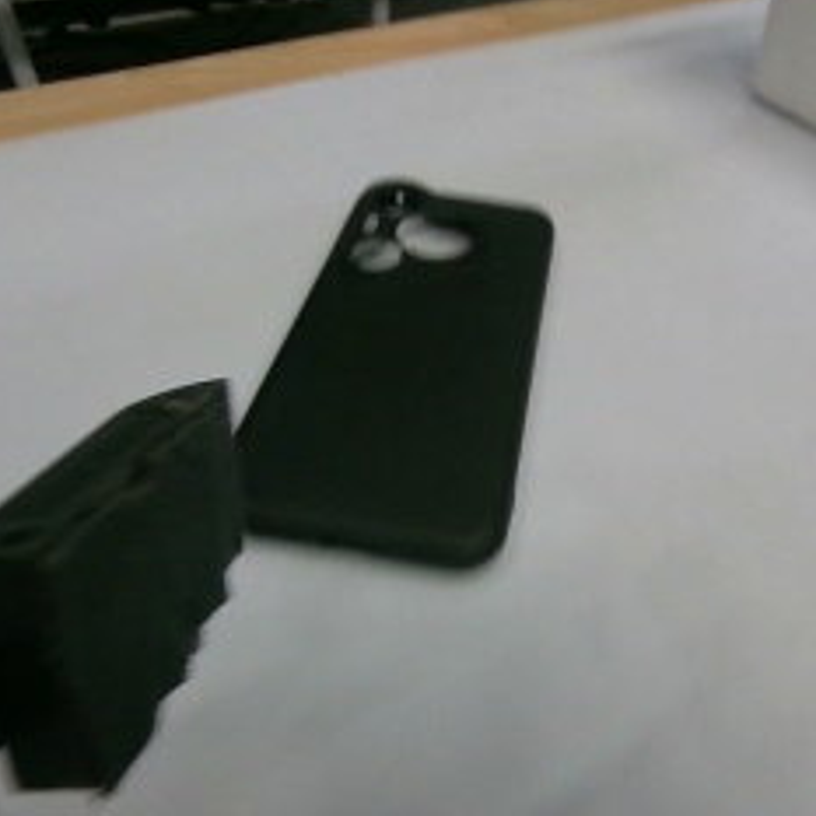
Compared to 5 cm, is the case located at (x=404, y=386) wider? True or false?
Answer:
True
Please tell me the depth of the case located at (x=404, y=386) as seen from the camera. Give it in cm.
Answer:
22.4
